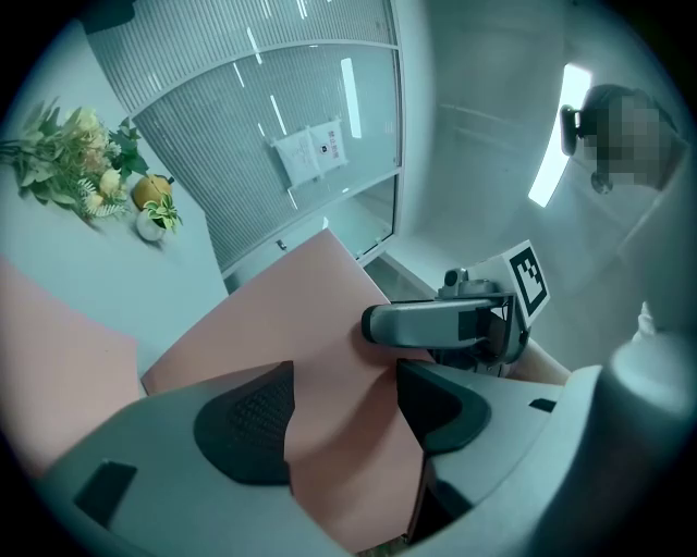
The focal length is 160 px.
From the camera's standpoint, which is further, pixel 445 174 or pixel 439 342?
pixel 445 174

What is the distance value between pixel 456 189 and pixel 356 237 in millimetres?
1571

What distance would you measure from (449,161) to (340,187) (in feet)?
5.374

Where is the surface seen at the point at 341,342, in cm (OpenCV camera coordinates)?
(-0.3, 3.8, 10.0)

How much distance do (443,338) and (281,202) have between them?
123.3 cm

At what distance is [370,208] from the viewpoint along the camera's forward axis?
2.098 metres

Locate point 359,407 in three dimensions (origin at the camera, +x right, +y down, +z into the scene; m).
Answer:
(0.009, 0.080, 0.089)

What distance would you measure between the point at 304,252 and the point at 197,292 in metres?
0.336

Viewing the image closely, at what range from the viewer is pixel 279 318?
0.339 feet

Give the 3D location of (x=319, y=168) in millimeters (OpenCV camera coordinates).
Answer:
(-186, -794, 1013)

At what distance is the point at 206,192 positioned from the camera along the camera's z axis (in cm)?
69.6

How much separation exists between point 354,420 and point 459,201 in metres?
2.736

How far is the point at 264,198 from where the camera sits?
0.950m

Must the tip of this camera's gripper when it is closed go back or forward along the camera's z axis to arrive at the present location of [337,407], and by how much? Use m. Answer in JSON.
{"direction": "back", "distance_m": 0.021}

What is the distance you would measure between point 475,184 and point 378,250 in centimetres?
156.9

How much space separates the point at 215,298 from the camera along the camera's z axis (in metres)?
0.337

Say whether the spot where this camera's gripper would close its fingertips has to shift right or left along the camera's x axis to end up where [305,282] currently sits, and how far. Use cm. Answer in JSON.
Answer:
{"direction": "left", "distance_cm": 3.6}

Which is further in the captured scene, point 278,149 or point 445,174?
point 445,174

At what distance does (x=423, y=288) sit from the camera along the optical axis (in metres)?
2.080

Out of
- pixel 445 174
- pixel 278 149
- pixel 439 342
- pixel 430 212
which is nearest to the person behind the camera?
pixel 439 342

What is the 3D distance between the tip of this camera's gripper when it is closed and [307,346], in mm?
36

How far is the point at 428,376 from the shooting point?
0.207ft

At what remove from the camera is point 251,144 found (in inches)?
26.80

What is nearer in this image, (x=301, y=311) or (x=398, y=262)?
(x=301, y=311)

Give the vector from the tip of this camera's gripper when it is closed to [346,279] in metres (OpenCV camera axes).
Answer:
(-0.008, -0.055, 0.001)

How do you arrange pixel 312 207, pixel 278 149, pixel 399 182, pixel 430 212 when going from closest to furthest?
pixel 278 149
pixel 312 207
pixel 399 182
pixel 430 212

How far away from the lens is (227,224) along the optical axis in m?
0.898
